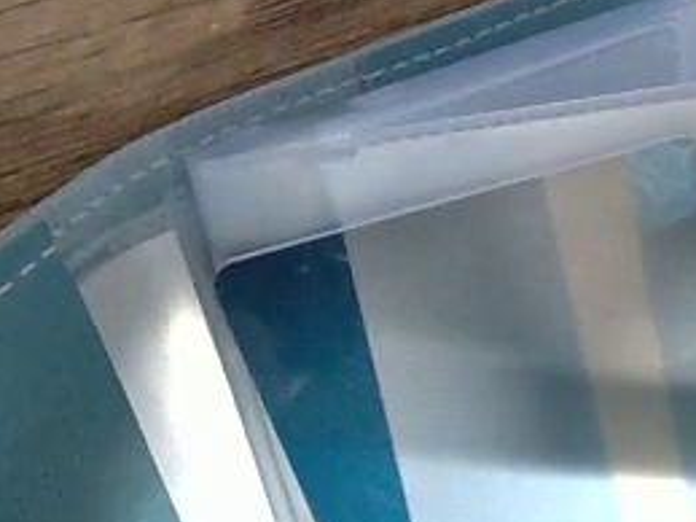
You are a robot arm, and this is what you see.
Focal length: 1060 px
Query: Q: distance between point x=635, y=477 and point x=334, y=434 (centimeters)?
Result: Approximately 3.7 cm
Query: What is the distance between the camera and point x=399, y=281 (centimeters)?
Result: Approximately 11.4 cm
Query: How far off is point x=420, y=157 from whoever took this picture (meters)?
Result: Approximately 0.108 m
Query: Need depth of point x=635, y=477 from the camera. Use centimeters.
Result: Approximately 12.5 cm
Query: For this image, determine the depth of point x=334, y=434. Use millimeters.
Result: Approximately 122 mm
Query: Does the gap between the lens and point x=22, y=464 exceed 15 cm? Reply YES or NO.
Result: NO
